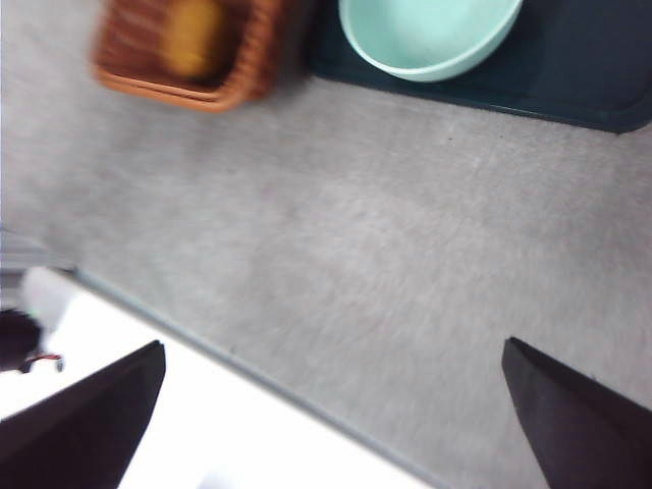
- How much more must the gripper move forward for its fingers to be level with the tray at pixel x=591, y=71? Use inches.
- 8.1 inches
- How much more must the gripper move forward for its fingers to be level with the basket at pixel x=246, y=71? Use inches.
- 10.4 inches
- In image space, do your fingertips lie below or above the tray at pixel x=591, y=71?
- below
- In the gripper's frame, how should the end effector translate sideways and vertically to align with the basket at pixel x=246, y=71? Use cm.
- left: 6.6 centimeters, up: 6.7 centimeters
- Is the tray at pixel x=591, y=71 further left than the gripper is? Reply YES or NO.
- NO
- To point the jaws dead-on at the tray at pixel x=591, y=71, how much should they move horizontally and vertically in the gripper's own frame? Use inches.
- right: 6.4 inches, up: 2.7 inches
